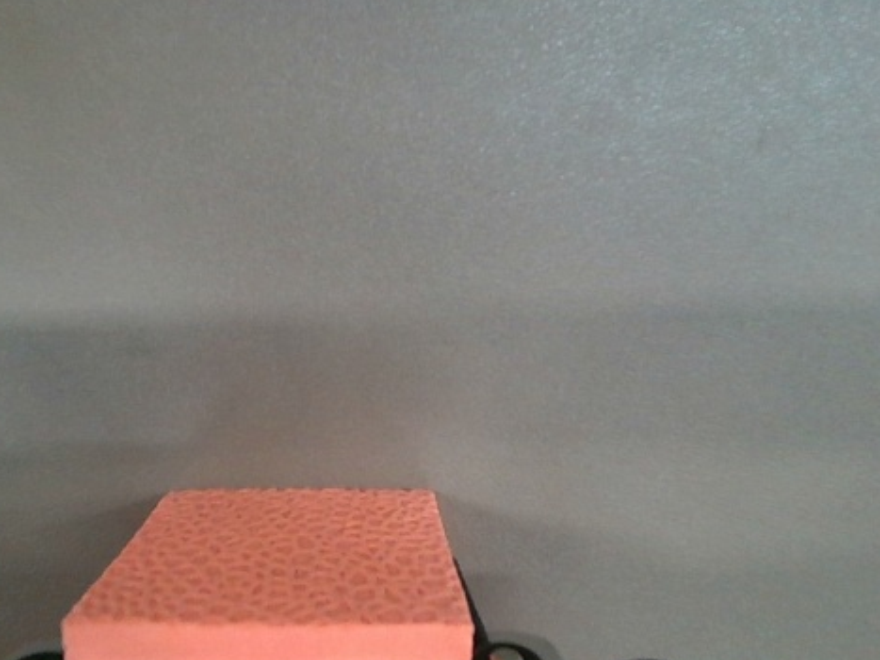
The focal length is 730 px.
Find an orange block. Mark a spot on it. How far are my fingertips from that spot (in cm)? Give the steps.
Where the fingertips would meet: at (293, 591), depth ≈ 16.4 cm
Orange block: at (268, 632), depth ≈ 10.1 cm
Forward = object depth - fingertip depth = 10.1 - 16.4 = -6.3 cm
Right of the fingertips ≈ 0.1 cm
Down from the fingertips ≈ -1.7 cm
Straight-line distance = sqrt(forward^2 + right^2 + down^2) = sqrt((-6.3)^2 + 0.1^2 + (-1.7)^2) = 6.5 cm
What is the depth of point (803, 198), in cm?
14.8
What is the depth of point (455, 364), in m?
0.16
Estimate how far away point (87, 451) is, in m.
0.16
